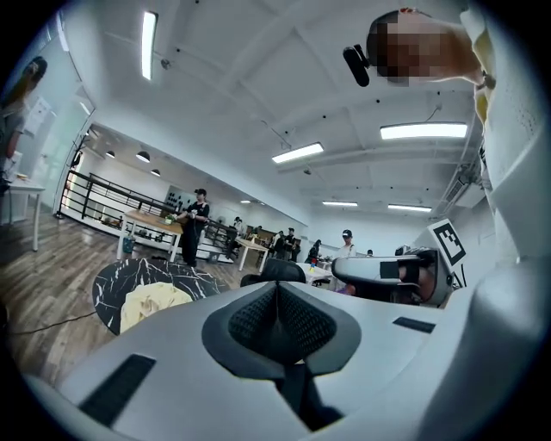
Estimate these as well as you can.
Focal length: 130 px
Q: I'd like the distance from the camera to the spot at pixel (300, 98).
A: 7.1 feet, roughly.
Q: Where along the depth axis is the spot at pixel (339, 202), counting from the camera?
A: 14.5 feet from the camera.
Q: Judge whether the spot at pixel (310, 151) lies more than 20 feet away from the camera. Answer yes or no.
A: no
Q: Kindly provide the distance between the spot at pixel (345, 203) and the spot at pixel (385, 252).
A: Straight line: 8.6 feet.
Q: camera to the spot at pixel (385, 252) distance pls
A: Roughly 13.6 feet from the viewpoint.
